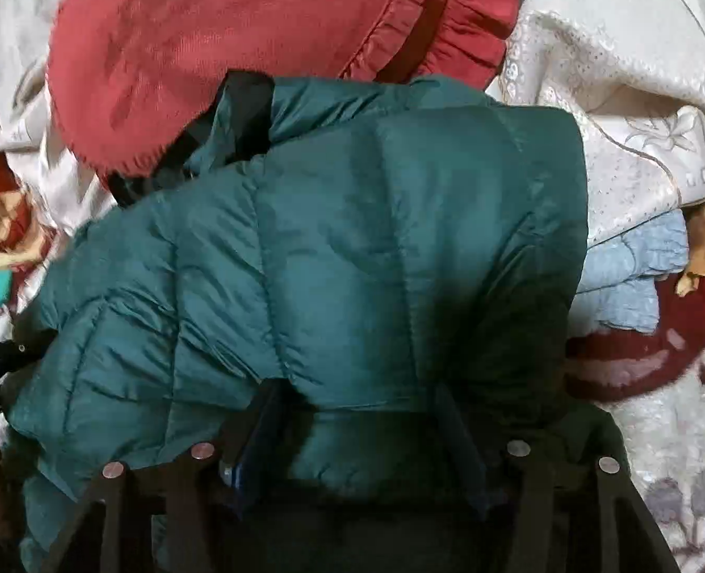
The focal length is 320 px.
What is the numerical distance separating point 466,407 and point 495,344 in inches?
1.09

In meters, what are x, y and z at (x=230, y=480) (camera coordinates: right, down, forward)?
(-0.029, 0.045, 0.062)

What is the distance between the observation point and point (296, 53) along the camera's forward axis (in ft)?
0.53

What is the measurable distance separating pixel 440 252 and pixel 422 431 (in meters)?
0.06

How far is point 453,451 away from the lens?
0.08 m

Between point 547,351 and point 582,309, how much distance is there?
61mm

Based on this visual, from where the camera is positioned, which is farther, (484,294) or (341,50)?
(341,50)

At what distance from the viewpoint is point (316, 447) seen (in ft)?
0.31

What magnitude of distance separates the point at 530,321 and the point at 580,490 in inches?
2.41

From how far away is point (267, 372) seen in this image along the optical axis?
117 millimetres

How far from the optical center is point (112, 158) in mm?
198

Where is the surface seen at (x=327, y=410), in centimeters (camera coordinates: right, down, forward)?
(-0.9, 4.4, 10.8)

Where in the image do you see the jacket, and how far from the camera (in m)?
[351, 260], 0.109 m

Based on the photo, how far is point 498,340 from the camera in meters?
0.10

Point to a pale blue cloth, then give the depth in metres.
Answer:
(628, 275), 0.116 metres

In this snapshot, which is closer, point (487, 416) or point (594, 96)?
point (487, 416)

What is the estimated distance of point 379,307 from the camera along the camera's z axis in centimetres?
10.6

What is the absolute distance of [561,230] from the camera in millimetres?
104
